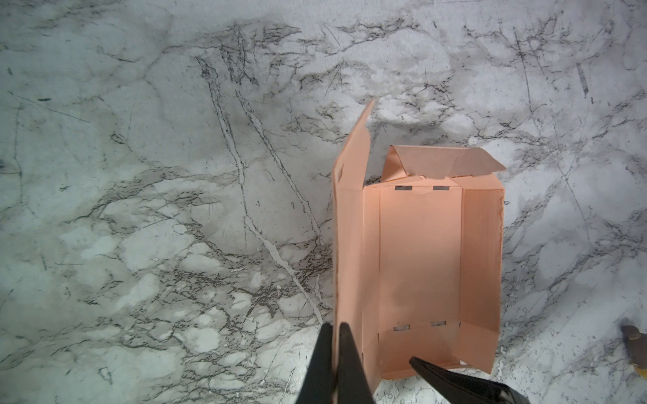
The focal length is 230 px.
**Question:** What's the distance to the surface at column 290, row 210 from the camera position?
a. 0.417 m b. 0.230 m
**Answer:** b. 0.230 m

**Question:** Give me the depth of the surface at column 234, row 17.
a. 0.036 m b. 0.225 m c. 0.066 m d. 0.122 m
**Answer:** b. 0.225 m

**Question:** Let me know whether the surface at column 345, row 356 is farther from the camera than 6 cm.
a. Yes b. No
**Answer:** a. Yes

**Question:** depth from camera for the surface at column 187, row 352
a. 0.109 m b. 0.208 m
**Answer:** b. 0.208 m

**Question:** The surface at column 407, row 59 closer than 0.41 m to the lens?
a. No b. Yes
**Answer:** b. Yes

